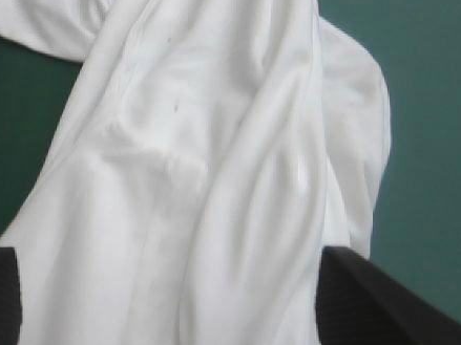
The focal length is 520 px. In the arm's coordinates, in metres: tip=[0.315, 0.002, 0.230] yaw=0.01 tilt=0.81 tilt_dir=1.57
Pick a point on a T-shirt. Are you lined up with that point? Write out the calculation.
T-shirt: pixel (193, 130)
Going straight down, the gripper lands at: (172, 341)
Error right in the picture ≈ 0.016 m
Error up in the picture ≈ 0.111 m
Picture right, in the arm's axes = (cos(yaw), sin(yaw)) = (cos(0.01), sin(0.01)) = (1.000, 0.010)
Picture up, in the arm's axes = (-sin(yaw), cos(yaw)) = (-0.010, 1.000)
Move = error right * picture right + error up * picture up = 0.016 * (1.000, 0.010) + 0.111 * (-0.010, 1.000) = (0.015, 0.111) m
Target = tip + move = (0.315, 0.002) + (0.015, 0.111) = (0.330, 0.113) m
Distance to move = sqrt(0.015^2 + 0.111^2) = 0.112 m
Lined up (within 0.02 m)? 0.112 >= 0.02, so no
